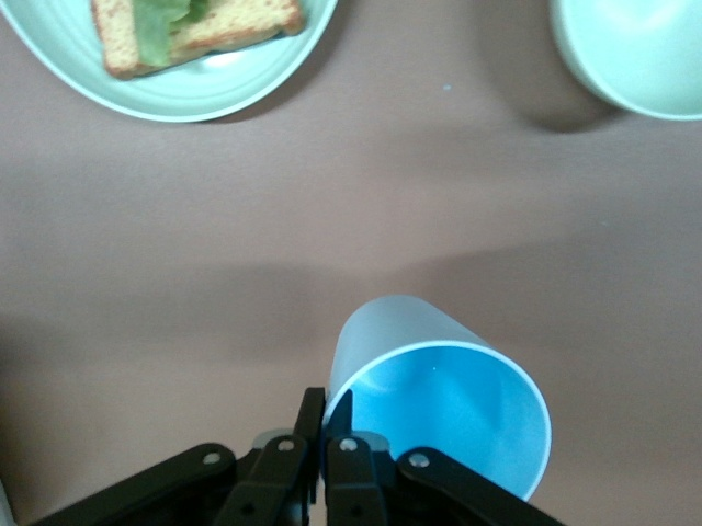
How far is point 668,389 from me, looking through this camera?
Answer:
31.3 centimeters.
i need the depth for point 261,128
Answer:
26.7 centimeters.
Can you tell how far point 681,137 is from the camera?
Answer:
26.0 centimeters.
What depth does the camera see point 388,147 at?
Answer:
26.8 centimeters.
